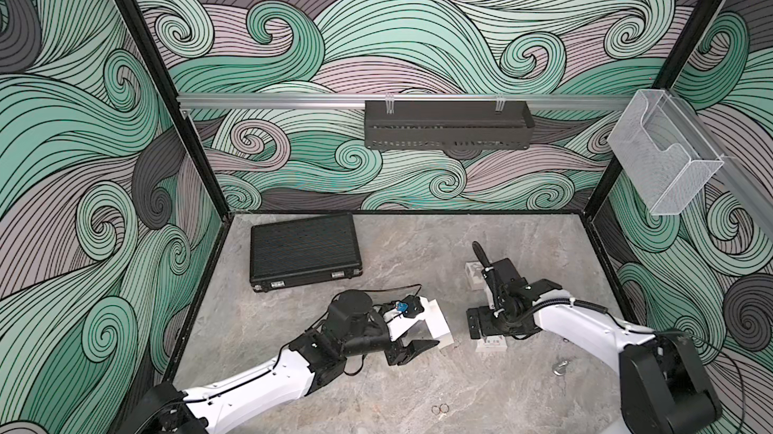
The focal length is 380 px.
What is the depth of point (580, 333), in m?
0.558
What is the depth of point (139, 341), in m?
0.866
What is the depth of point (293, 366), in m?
0.570
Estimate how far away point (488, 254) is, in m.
1.130
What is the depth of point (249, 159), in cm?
113.2
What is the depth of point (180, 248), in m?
1.034
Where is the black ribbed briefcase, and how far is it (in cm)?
(294, 252), 104.8 cm
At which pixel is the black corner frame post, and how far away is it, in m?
(192, 137), 1.043 m
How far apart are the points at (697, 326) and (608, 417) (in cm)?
28.7
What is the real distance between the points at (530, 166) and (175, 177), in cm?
100.2
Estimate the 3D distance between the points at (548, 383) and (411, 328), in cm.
43.2
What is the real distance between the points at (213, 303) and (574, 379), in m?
0.921
